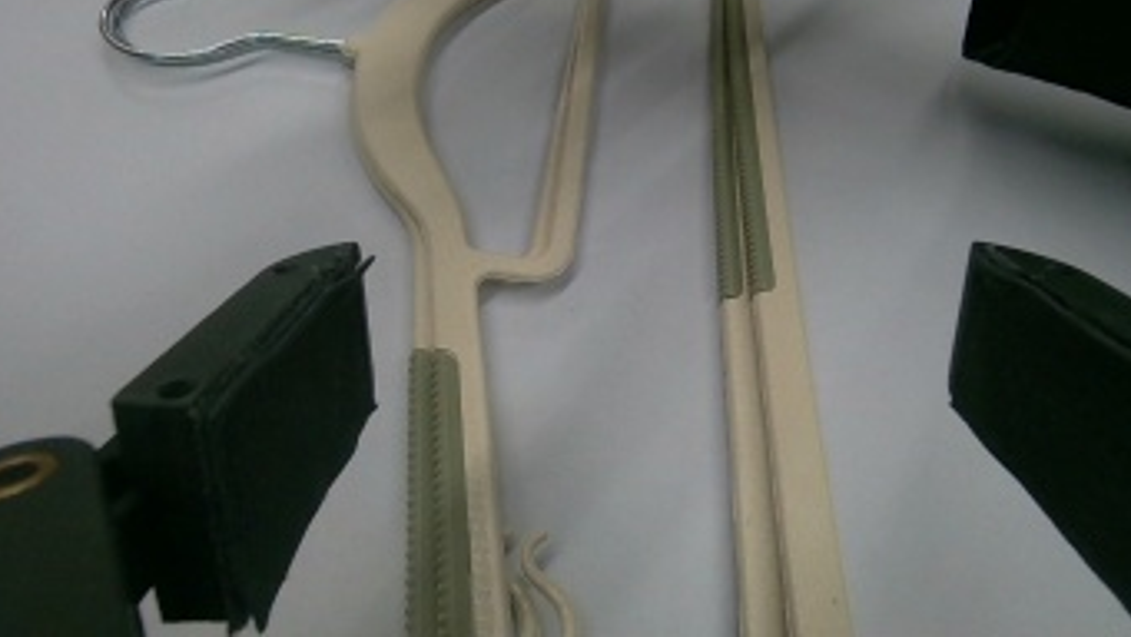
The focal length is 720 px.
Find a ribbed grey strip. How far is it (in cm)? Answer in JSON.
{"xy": [439, 515], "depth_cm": 14.3}
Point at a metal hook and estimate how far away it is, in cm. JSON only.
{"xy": [263, 41], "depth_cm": 22.7}
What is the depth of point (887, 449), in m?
0.165
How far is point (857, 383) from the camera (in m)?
0.175
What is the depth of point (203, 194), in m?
0.190
